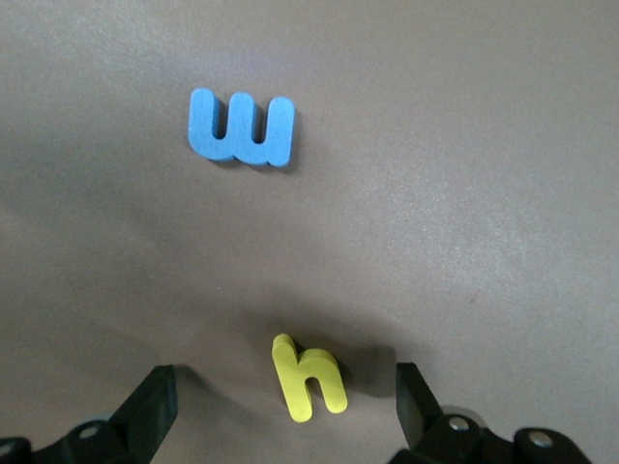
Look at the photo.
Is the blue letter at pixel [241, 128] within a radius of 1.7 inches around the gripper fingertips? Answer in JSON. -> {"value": false}
